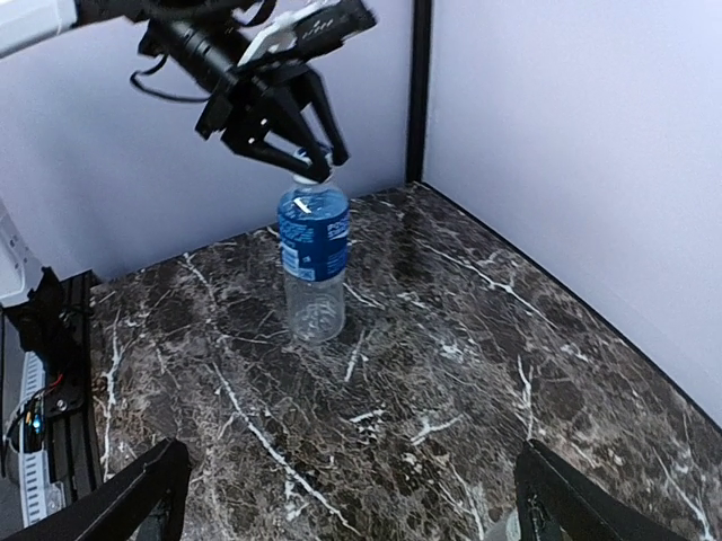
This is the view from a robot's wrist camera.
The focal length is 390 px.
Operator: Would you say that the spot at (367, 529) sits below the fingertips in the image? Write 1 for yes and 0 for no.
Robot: 1
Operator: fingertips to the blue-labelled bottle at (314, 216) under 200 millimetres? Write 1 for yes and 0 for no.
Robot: 0
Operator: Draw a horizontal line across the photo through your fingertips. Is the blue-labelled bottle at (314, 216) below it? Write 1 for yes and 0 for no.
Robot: 0
